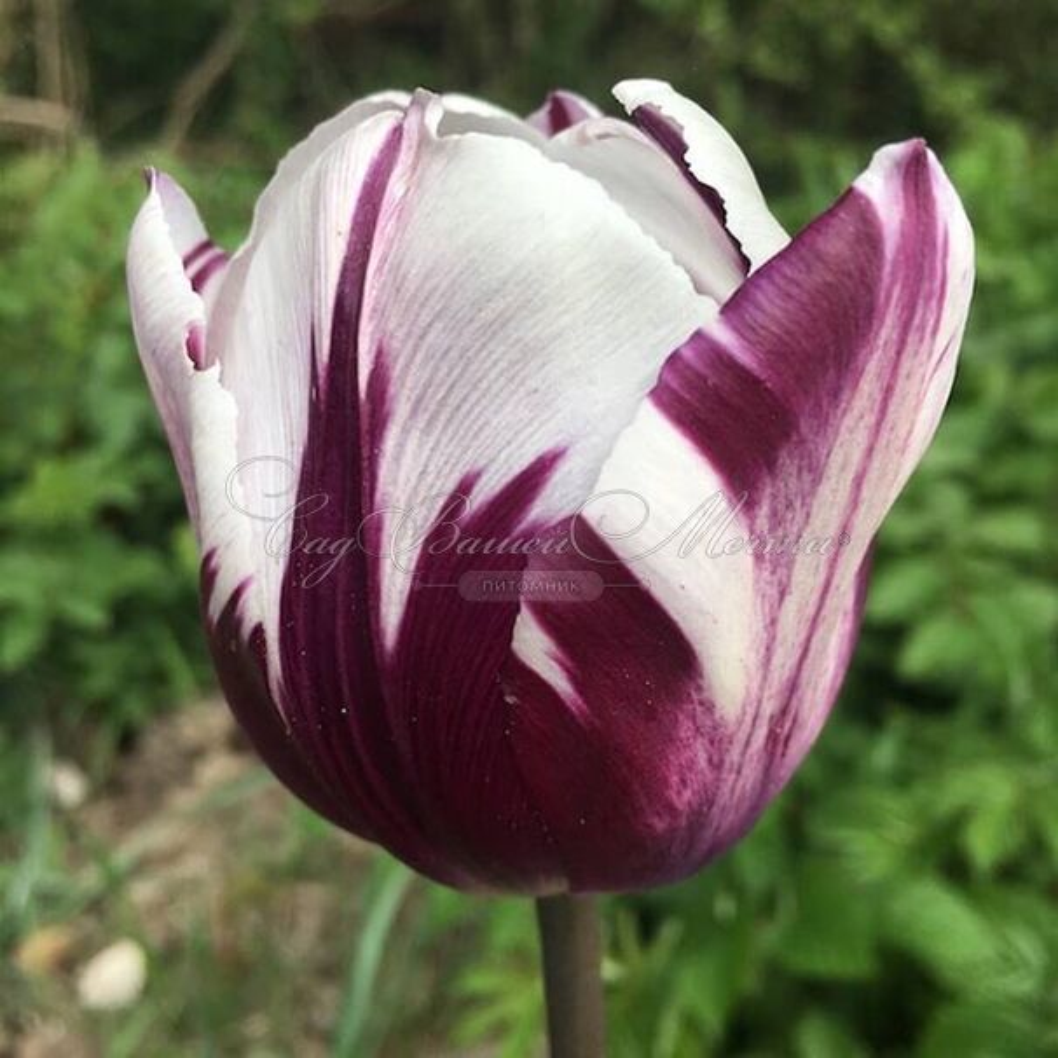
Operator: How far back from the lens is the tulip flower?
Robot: 183 millimeters or so.
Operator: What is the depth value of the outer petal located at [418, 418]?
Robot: Estimated at 184 millimeters.
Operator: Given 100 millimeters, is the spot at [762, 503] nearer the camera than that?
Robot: No
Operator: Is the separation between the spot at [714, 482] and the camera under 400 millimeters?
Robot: Yes
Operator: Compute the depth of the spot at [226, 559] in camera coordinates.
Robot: The depth is 191 millimeters.
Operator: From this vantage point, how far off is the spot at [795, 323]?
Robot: Roughly 174 millimeters.
